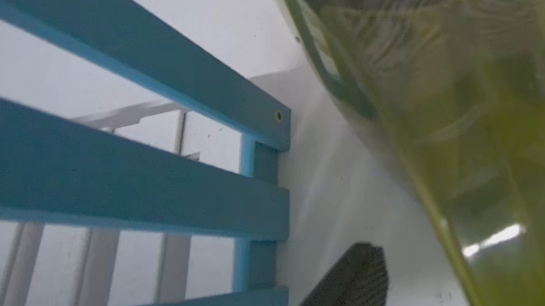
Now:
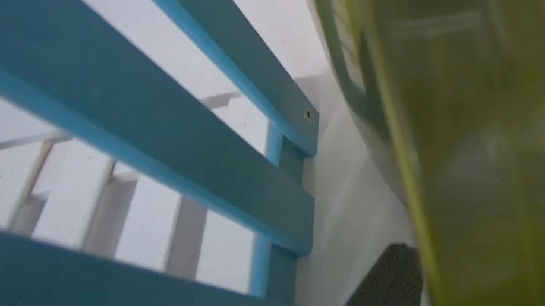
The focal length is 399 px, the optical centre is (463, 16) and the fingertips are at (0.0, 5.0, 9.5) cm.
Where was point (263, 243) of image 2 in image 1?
[243, 244]
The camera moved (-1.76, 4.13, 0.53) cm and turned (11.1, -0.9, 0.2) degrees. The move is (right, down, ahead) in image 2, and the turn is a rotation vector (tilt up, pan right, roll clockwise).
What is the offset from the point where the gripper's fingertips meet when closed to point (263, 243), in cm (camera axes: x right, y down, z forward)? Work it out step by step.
In image 1: (243, 244)
Lens distortion: small
Without the rotation = (243, 244) rotated by (-11.1, 0.9, -0.2) degrees = (221, 359)
Parallax in y = 359 - 243 = 116 px
Pixels from centre = 359 - 16 = 343 px
Depth = (focal length × move down - pixels from centre × move ahead) / parallax = (399 × 4.13 - 343 × 0.53) / 116 = (1647.87 - 181.79) / 116 = 1466.08 / 116 = 12.6 cm
Right of the camera ≈ -6.3 cm
Down from the camera ≈ 6.7 cm
Offset = (right, down, depth) - fingertips = (-6.3, 6.7, 12.6) - (0.0, 5.0, 9.5) = (-6.3, 1.7, 3.1) cm
Between the fingers? no
